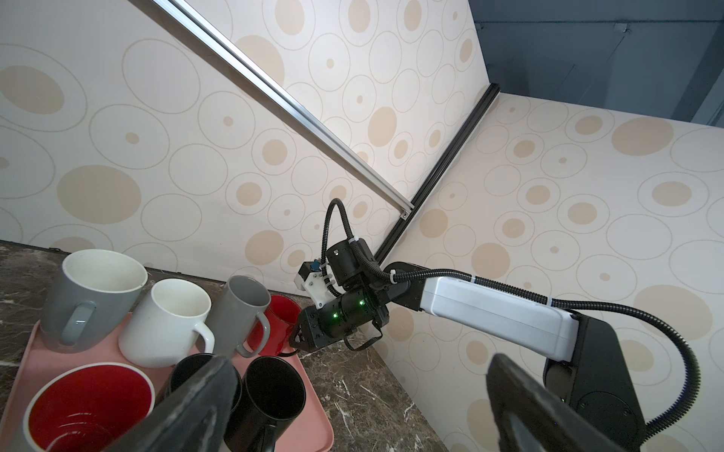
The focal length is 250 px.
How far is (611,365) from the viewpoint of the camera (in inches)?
10.37

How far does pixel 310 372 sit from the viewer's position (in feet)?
1.798

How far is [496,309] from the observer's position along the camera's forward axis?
326mm

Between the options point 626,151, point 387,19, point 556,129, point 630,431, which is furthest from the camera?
point 556,129

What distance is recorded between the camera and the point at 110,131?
1.377ft

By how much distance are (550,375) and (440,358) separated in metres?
0.471

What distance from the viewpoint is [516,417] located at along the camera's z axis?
3.08 inches

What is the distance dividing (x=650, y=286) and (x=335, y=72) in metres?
0.827

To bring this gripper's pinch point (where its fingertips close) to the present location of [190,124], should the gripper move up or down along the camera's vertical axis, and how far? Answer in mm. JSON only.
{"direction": "up", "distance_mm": 231}

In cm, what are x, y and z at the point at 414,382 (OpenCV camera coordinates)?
(17.4, 45.3, 78.3)

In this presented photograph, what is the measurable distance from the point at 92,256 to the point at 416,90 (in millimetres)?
769

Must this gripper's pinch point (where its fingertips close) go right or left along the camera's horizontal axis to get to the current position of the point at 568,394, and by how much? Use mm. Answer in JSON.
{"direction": "right", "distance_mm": 229}

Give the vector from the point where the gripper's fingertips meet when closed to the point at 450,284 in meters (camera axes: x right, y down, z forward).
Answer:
(0.126, 0.025, 0.252)

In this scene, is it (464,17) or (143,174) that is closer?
(143,174)

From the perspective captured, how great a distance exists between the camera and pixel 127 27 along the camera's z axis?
14.85 inches

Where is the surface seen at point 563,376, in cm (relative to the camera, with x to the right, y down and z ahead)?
(24.3, 16.7, 30.0)

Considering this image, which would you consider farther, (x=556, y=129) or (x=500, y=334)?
(x=556, y=129)

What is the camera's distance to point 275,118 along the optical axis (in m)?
0.556

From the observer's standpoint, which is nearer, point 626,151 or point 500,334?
point 500,334

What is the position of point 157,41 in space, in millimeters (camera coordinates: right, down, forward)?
(-320, -275, 402)

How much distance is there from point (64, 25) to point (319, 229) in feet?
1.901

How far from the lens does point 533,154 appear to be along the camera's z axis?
776mm

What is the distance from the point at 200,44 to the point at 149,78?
0.322 ft

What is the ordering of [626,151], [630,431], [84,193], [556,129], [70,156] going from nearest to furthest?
[630,431]
[70,156]
[84,193]
[626,151]
[556,129]

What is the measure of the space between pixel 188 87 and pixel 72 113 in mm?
164

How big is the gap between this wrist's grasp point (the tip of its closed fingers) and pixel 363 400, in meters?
0.579

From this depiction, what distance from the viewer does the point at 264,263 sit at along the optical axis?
0.717m
